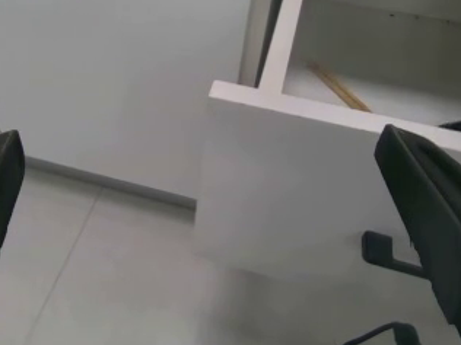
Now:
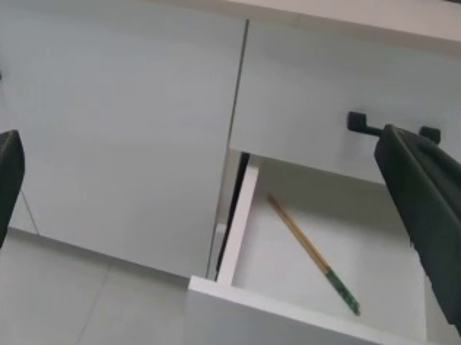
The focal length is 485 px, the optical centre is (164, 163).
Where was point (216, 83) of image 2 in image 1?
out of view
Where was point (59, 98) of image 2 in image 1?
out of view
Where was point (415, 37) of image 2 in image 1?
out of view
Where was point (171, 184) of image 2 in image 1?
[176, 33]
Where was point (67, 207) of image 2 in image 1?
[39, 97]
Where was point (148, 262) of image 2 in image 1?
[145, 180]
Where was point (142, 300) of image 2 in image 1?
[138, 236]
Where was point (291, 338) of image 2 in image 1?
[377, 191]
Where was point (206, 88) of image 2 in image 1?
out of view
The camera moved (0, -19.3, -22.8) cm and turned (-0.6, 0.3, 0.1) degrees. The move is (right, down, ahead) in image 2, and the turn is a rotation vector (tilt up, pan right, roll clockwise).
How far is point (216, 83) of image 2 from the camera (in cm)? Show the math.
In image 1: out of view, so can't triangulate
Depth ≈ 60.6 cm
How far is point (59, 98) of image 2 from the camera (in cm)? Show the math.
In image 1: out of view, so can't triangulate
Depth ≈ 71.3 cm
